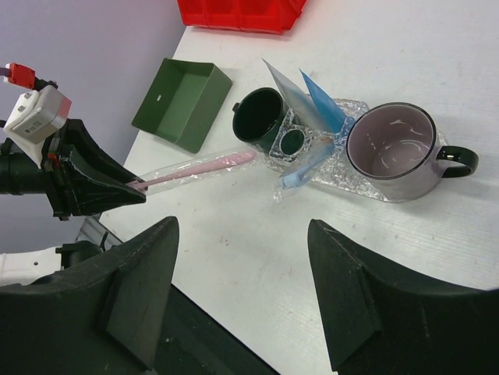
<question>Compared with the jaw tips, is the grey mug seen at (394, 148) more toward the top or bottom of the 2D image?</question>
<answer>top</answer>
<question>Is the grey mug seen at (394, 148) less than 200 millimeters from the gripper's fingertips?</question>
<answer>no</answer>
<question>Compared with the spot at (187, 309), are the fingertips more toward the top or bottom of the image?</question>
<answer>top</answer>
